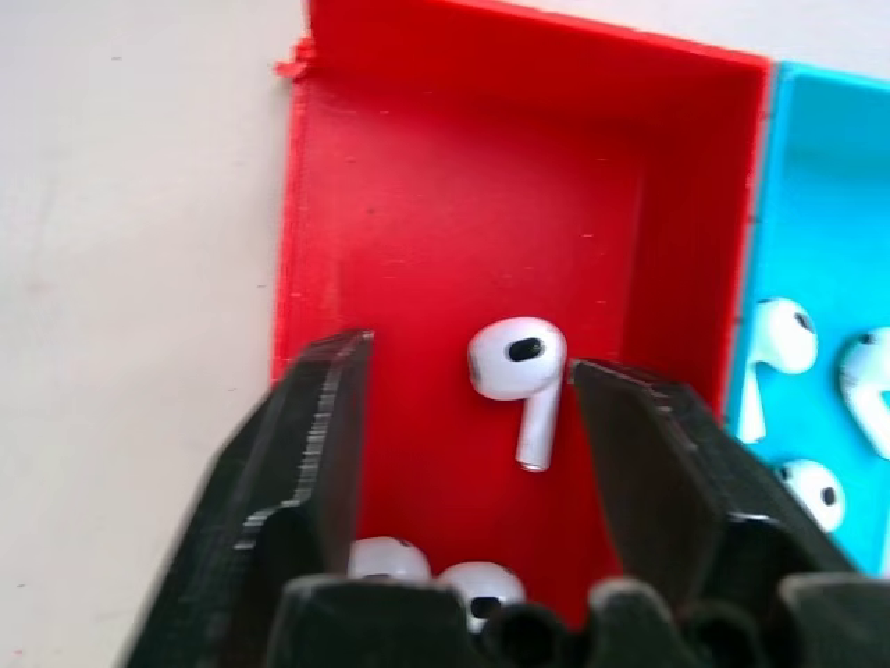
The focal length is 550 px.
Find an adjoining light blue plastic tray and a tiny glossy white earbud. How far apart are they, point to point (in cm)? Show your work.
Adjoining light blue plastic tray: pixel (819, 280), depth: about 12.3 cm
Tiny glossy white earbud: pixel (519, 373), depth: about 9.8 cm
Gap across the image: about 7.4 cm
Depth gap = 12.3 - 9.8 = 2.5 cm
Straight-line distance = sqrt(gap across the image^2 + depth gap^2) = sqrt(7.4^2 + 2.5^2) = 7.8 cm
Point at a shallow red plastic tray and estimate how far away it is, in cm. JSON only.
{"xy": [459, 209], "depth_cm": 10.6}
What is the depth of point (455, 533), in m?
0.108
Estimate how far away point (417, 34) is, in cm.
8.2
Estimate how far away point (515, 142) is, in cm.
10.7
